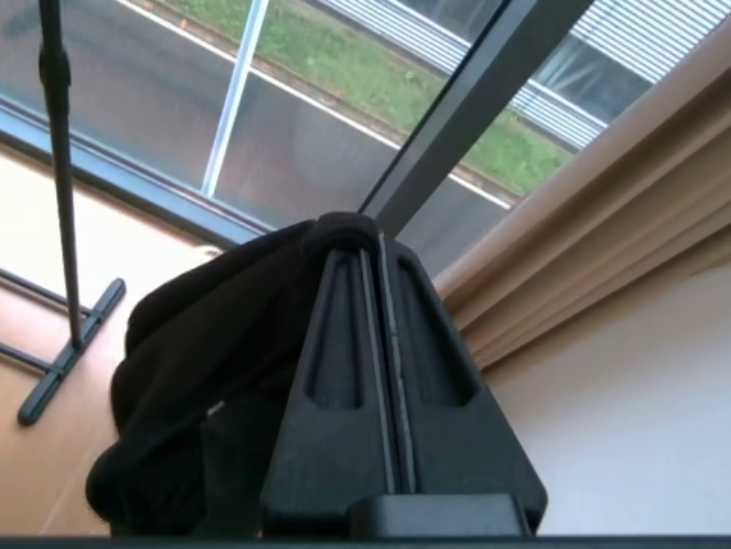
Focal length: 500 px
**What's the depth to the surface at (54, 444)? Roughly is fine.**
36 inches.

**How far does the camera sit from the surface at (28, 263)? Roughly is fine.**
41 inches.

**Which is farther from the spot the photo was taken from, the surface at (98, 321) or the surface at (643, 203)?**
The surface at (98, 321).

